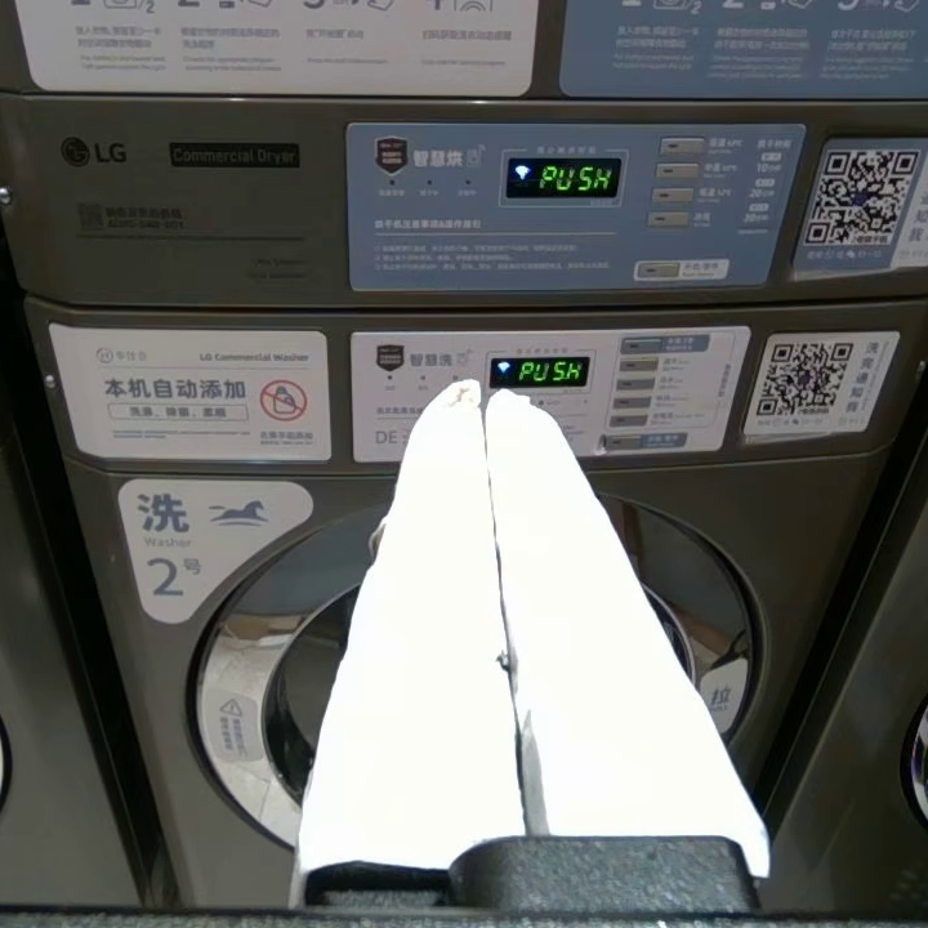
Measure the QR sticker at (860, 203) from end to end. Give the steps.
Actual size ≈ 6.2 cm
Endpoints: (860, 245), (862, 150)
Size in the image = √((862 - 860)² + (245 - 150)²) = 95 px
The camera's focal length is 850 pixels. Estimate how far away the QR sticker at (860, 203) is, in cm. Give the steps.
Depth = focal length · actual size / size in the image = 850 · 6.2 / 95 = 55.5 cm
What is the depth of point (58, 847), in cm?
91.7
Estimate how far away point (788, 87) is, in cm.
50.0
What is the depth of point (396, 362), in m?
0.586
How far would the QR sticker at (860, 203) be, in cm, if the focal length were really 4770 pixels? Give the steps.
Depth = focal length · actual size / size in the image = 4770 · 6.2 / 95 = 311.3 cm
